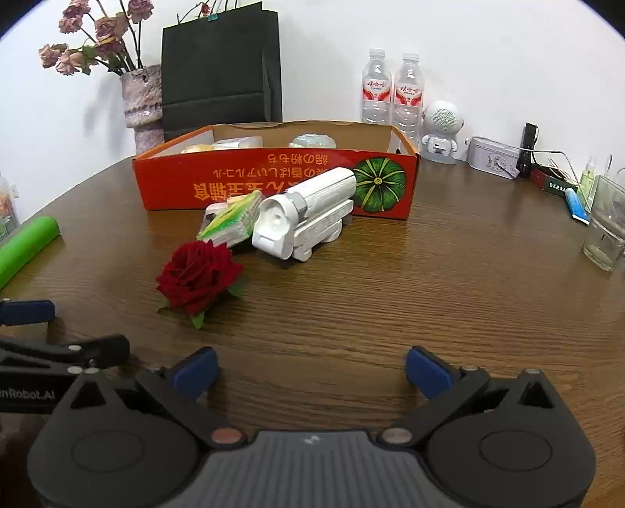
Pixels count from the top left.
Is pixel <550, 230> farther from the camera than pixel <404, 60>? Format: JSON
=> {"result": false}
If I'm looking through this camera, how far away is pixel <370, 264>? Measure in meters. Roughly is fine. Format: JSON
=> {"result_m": 0.23}
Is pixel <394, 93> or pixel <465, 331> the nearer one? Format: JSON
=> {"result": "pixel <465, 331>"}
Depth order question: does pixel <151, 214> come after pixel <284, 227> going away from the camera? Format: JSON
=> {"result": true}
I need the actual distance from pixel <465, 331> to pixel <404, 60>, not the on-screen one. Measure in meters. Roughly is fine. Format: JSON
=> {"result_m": 0.55}
